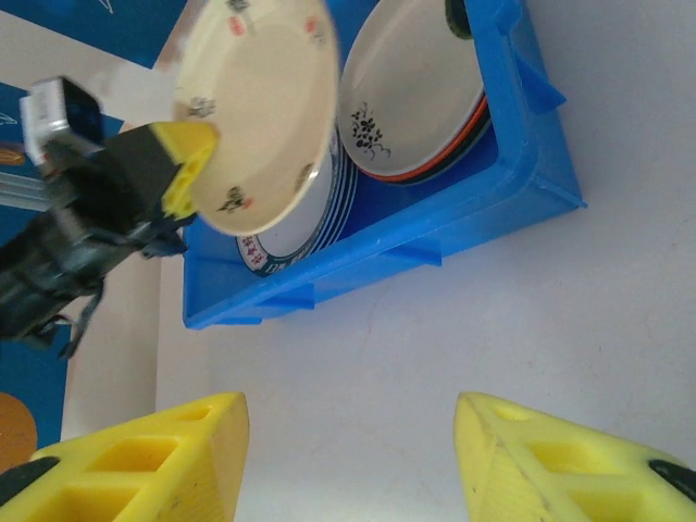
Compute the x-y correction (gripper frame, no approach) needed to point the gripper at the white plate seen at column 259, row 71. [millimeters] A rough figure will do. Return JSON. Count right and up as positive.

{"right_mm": -58, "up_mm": 59}

